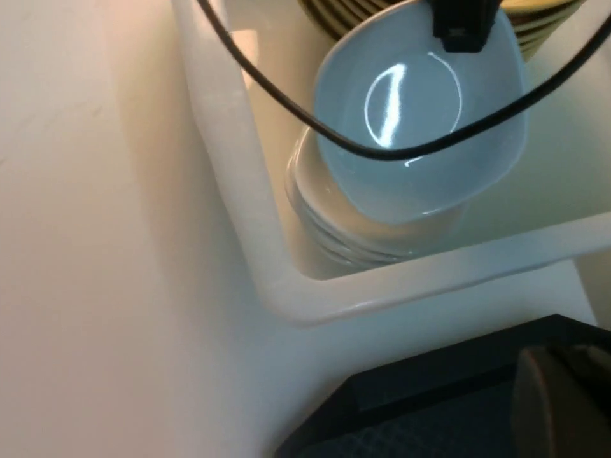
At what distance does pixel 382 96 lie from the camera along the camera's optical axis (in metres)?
0.357

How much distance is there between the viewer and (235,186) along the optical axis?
0.308 meters

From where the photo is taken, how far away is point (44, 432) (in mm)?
387

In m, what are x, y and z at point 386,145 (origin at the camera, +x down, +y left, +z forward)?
(-0.053, -0.052, 0.365)

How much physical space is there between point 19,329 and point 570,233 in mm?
364

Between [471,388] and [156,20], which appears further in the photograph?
[156,20]

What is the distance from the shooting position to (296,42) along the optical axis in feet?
1.693

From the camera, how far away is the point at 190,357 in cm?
41.2

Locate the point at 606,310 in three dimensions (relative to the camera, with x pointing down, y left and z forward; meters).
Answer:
(0.066, -0.246, 0.456)

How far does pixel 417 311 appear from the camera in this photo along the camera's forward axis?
0.439m

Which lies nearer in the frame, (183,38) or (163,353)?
(183,38)

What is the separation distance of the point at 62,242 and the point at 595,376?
0.409m

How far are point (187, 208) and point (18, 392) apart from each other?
6.57 inches

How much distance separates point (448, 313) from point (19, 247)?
318 mm

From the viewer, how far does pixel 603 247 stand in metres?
0.336

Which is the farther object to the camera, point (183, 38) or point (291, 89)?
point (291, 89)

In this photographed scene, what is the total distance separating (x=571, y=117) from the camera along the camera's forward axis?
51.1 cm

